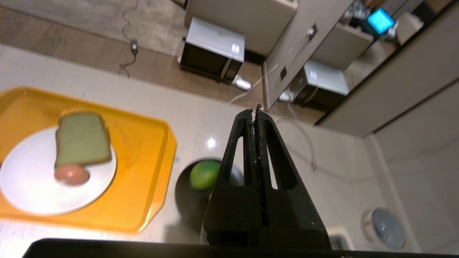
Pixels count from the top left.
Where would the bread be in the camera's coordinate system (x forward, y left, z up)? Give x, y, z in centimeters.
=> (52.0, 33.6, -0.6)
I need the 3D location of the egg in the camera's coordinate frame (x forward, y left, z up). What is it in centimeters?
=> (46.5, 32.3, -8.8)
